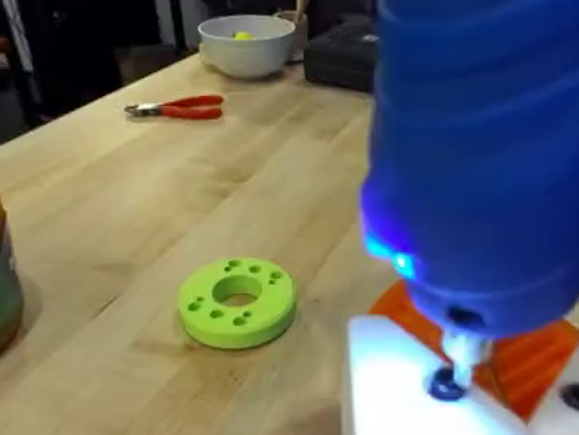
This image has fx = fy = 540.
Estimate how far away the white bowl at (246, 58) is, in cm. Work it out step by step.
Physical span ≈ 13.7 cm
Opposite edges: (201, 47), (290, 47)
Span in the image = 290 − 201 = 89 px
Depth = focal length × physical span ÷ span in the image = 540 × 13.7 ÷ 89 = 83.1 cm
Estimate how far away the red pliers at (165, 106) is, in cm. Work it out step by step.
Physical span ≈ 12.6 cm
Opposite edges: (127, 106), (220, 106)
Span in the image = 220 − 127 = 93 px
Depth = focal length × physical span ÷ span in the image = 540 × 12.6 ÷ 93 = 73.2 cm
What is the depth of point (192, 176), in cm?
59.8
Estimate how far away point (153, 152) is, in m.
0.645
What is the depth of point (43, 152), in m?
0.641
